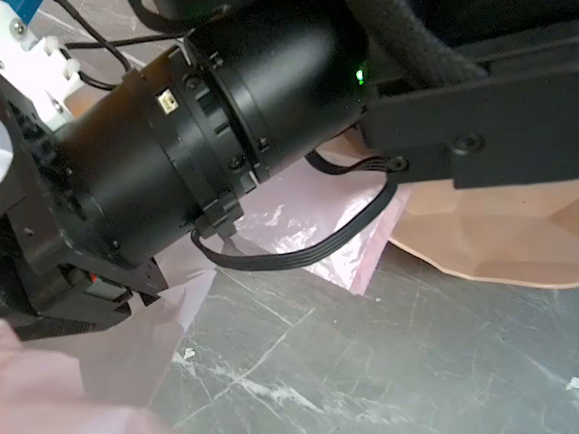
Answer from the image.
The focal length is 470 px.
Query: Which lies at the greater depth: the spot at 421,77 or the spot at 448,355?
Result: The more distant is the spot at 448,355.
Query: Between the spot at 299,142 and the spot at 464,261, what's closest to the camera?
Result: the spot at 299,142
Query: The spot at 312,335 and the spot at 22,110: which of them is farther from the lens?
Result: My answer is the spot at 312,335.
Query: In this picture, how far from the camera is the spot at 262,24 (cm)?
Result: The camera is 13.2 centimeters from the spot at 262,24.
